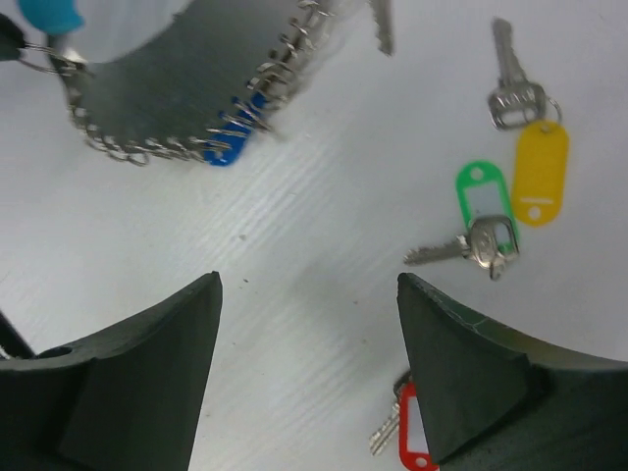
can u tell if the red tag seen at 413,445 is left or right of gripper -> Right
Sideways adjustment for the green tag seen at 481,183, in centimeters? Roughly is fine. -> Right by 8 centimeters
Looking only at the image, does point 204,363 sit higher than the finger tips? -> No
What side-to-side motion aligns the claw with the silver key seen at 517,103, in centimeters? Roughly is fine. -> Right by 10 centimeters
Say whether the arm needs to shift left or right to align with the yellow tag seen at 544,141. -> Right
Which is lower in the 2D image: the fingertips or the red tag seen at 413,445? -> The red tag seen at 413,445
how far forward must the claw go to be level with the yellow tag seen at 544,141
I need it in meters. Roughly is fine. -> 0.06 meters
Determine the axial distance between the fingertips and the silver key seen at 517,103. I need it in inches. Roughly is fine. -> 3 inches
